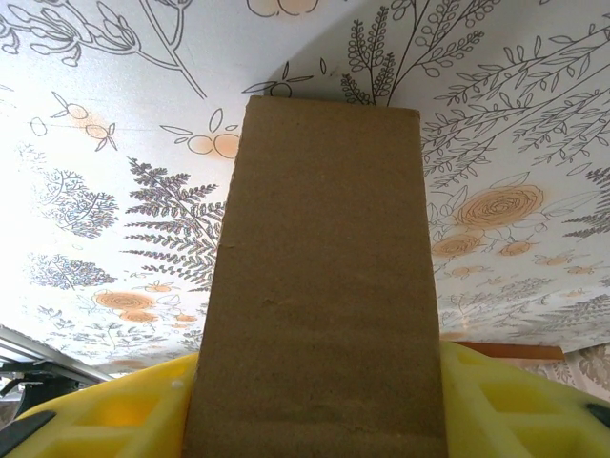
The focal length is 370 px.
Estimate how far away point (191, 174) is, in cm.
14.4
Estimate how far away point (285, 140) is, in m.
0.099
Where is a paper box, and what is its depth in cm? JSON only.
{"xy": [324, 286], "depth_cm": 8.4}
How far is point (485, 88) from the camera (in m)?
0.113
